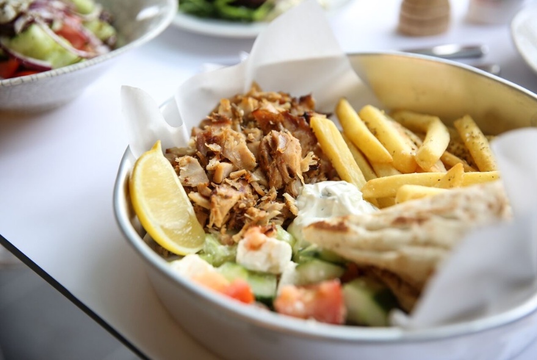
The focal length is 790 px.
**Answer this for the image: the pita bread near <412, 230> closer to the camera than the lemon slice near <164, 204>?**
yep

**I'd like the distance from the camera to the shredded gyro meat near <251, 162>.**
Around 53.7 centimetres.

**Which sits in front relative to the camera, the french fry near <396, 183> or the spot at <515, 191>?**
The spot at <515, 191>.

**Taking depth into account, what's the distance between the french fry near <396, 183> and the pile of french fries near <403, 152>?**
Roughly 3.9 centimetres.

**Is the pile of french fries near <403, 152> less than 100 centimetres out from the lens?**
yep

